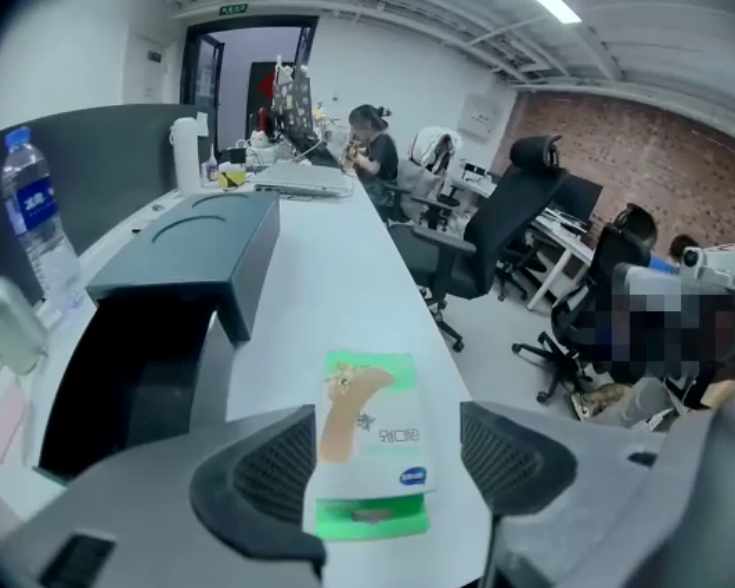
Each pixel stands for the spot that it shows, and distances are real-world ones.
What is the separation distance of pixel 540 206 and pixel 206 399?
91.6 cm

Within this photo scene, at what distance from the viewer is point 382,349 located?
0.195 meters

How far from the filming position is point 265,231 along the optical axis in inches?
9.41

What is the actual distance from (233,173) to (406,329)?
677 mm

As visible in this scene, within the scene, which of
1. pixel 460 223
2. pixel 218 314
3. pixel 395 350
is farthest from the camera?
pixel 460 223

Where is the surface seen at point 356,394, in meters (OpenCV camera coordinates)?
(-0.009, 0.070, 0.136)

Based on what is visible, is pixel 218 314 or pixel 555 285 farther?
pixel 555 285

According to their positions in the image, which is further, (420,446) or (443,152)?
(443,152)

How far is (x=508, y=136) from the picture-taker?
2.609 meters

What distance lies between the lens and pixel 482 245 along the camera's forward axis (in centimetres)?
83.2

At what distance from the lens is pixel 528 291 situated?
1.929m

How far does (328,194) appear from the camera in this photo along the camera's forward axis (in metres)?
0.559

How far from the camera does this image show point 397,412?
128 millimetres

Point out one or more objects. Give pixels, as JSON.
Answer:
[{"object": "open box", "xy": [123, 386]}]

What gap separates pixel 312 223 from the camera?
1.319 feet

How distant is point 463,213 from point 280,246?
142.55 inches

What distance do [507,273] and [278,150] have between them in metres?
2.151

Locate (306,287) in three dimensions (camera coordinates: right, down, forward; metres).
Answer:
(-0.074, -0.009, 0.251)
